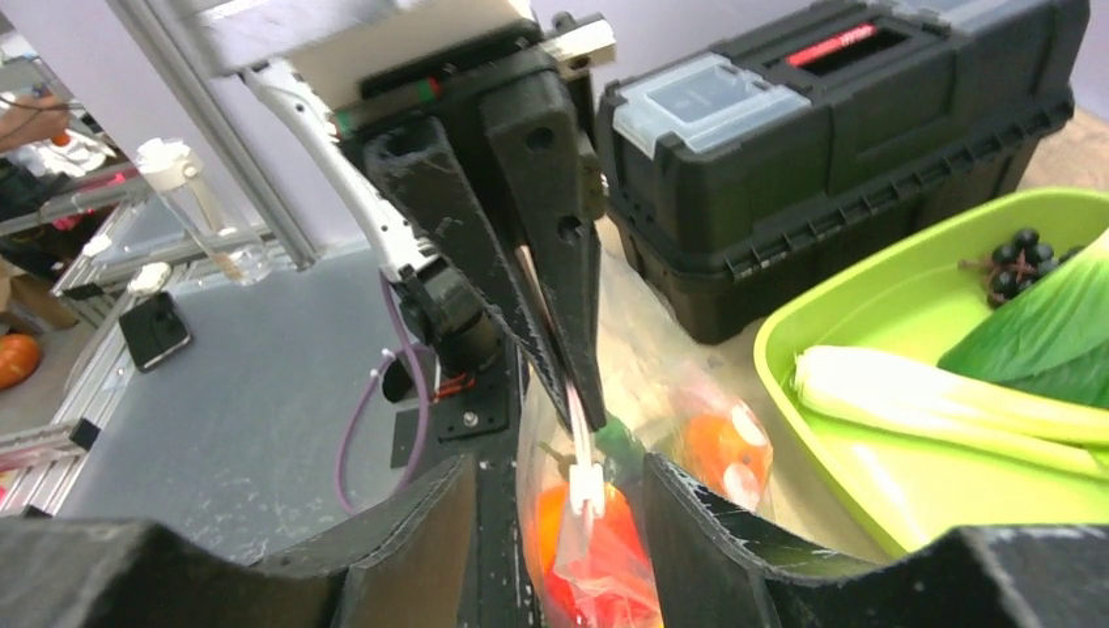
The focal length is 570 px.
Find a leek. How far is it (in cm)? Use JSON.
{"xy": [879, 391], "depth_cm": 43.9}
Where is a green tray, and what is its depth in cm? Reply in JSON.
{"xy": [903, 304], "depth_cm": 50.9}
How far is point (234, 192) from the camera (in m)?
0.746
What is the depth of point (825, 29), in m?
0.512
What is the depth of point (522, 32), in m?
0.145
